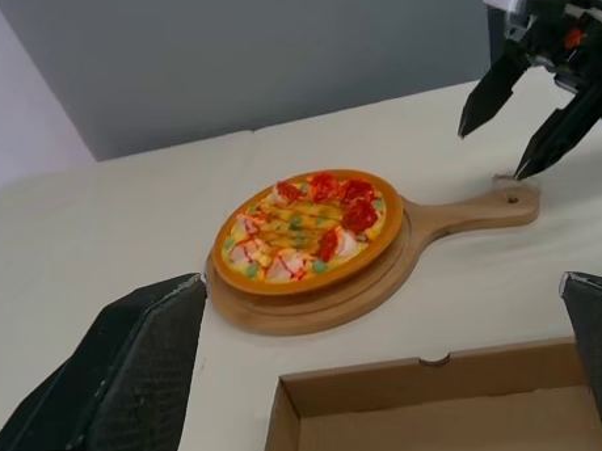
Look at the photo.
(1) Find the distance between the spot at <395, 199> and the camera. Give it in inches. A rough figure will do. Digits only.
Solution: 17
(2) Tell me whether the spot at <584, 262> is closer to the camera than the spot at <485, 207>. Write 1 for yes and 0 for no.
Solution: 1
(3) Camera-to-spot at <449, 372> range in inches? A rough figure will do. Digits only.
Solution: 11
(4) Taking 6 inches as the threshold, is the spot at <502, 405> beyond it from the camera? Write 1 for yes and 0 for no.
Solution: 1
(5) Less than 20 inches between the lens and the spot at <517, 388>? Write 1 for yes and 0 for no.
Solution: 1
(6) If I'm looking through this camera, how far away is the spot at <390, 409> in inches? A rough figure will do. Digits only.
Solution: 12
